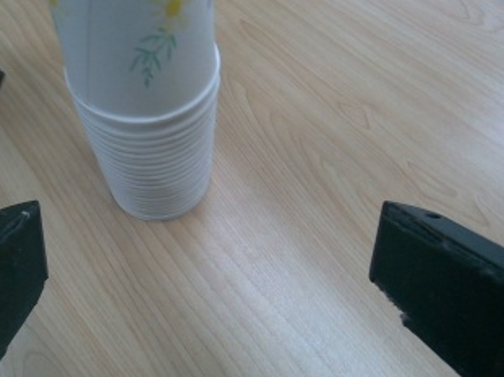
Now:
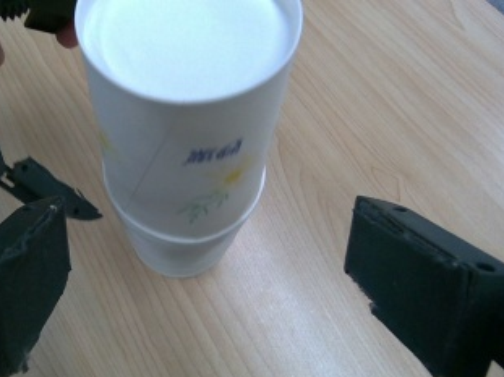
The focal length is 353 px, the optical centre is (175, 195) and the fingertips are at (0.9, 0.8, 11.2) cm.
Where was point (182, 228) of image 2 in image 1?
[140, 102]
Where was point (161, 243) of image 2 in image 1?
[123, 136]
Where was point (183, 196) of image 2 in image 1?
[130, 40]
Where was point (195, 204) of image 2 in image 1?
[144, 51]
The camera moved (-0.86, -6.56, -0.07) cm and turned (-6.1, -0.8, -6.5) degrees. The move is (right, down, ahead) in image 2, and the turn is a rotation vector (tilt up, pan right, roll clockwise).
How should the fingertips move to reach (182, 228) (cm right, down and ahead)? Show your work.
Match in image 1: (140, 102)
Lens distortion: small
With the camera's turn undone = (140, 102) rotated by (6.1, 0.8, 6.5) degrees = (157, 57)
Parallax in y = 57 − 228 = -171 px
Pixels from centre = 57 − 195 = -138 px
Depth = (focal length × move down − pixels from centre × move ahead) ÷ parallax = (353 × (-6.56) − (-138) × (-0.07)) ÷ (-171) = (-2315.68 − 9.66) ÷ (-171) = -2325.34 ÷ (-171) = 13.6 cm
Right of the camera = (x − centre x) × depth ÷ focal length = (182 − 175) × 13.6 ÷ 353 = 0.3 cm
Down from the camera = (y − centre y) × depth ÷ focal length = (228 − 195) × 13.6 ÷ 353 = 1.3 cm
Offset = (right, down, depth) − fingertips = (0.3, 1.3, 13.6) − (0.9, 0.8, 11.2) = (-0.6, 0.5, 2.4) cm
If I closed now, would that point be between the fingertips? no
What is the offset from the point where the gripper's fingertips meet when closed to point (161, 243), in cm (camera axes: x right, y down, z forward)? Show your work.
Match in image 1: (123, 136)
Lens distortion: small
With the camera's turn undone = (123, 136) rotated by (6.1, 0.8, 6.5) degrees = (136, 91)
Parallax in y = 91 − 243 = -152 px
Pixels from centre = 91 − 195 = -104 px
Depth = (focal length × move down − pixels from centre × move ahead) ÷ parallax = (353 × (-6.56) − (-104) × (-0.07)) ÷ (-152) = (-2315.68 − 7.28) ÷ (-152) = -2322.96 ÷ (-152) = 15.3 cm
Right of the camera = (x − centre x) × depth ÷ focal length = (161 − 175) × 15.3 ÷ 353 = -0.6 cm
Down from the camera = (y − centre y) × depth ÷ focal length = (243 − 195) × 15.3 ÷ 353 = 2.1 cm
Offset = (right, down, depth) − fingertips = (-0.6, 2.1, 15.3) − (0.9, 0.8, 11.2) = (-1.5, 1.3, 4.1) cm
If I closed now, would that point be between the fingertips? no
